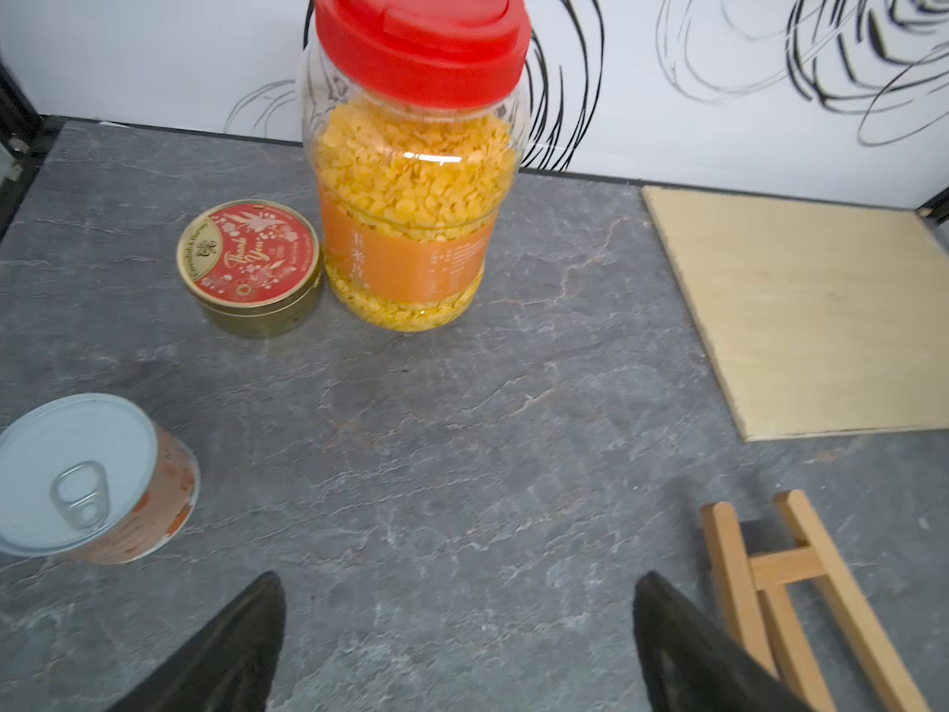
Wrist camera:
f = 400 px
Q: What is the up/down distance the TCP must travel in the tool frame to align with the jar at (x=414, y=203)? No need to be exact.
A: Seen from the wrist camera, the jar at (x=414, y=203) sits off the gripper axis vertically, at 60 millimeters up.
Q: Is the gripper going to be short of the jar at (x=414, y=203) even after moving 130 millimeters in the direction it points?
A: Yes.
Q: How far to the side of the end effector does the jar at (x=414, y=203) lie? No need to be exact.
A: The side offset from the fingertips to the jar at (x=414, y=203) works out to 27 millimeters to the left.
